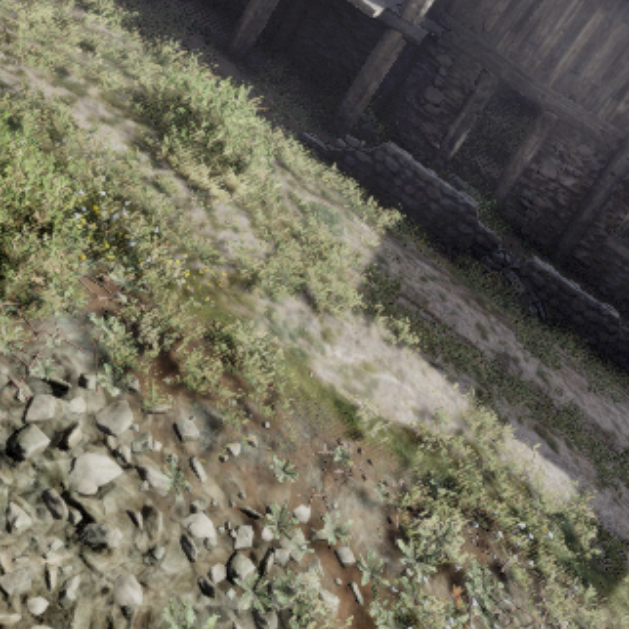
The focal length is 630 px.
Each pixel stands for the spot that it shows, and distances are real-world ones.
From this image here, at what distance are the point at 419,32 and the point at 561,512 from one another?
7.73 meters

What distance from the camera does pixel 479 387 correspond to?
6.99 metres

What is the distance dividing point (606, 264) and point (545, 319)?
3854 mm

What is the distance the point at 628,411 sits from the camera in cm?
866

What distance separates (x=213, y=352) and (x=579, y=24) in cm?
1020

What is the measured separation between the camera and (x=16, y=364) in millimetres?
4248

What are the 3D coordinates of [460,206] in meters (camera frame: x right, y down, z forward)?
(2.35, -1.76, 9.67)

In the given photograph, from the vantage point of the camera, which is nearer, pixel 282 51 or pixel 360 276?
pixel 360 276

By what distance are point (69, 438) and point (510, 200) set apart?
1093cm

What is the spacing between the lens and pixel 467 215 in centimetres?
972

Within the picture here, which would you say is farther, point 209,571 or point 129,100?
point 129,100

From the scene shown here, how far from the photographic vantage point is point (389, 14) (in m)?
9.96

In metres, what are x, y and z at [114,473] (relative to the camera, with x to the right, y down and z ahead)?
(-1.18, 0.92, 4.05)

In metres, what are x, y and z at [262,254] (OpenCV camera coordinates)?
(-0.52, -0.66, 6.58)

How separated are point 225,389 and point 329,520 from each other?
1207 millimetres

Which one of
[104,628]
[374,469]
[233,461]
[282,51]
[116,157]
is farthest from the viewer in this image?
[282,51]

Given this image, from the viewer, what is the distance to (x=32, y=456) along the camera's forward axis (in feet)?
12.5

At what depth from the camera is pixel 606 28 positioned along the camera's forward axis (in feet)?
36.1

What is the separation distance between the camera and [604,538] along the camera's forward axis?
20.0 feet

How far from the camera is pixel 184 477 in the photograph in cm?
433

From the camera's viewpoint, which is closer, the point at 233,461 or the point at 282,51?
the point at 233,461

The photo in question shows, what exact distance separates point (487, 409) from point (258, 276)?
2.67m

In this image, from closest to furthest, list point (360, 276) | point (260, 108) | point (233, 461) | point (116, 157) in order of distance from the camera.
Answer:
point (233, 461) < point (116, 157) < point (360, 276) < point (260, 108)
